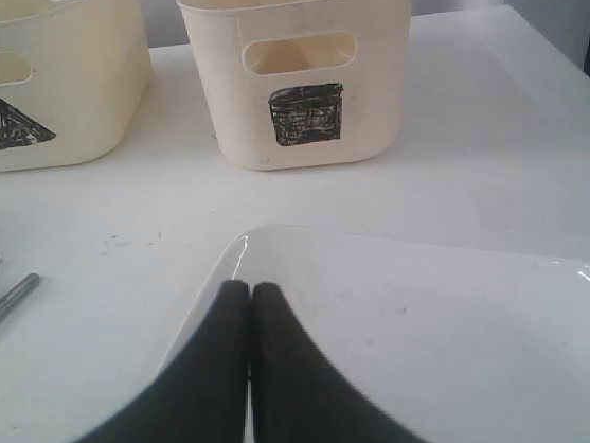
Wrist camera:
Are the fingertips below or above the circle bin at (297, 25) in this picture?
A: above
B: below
B
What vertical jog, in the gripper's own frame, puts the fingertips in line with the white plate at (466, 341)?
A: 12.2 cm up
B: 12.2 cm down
B
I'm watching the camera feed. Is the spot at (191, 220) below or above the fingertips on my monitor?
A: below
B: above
B
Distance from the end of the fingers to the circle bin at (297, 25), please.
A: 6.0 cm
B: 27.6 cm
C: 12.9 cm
B
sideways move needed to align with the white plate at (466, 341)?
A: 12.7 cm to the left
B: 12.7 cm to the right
B
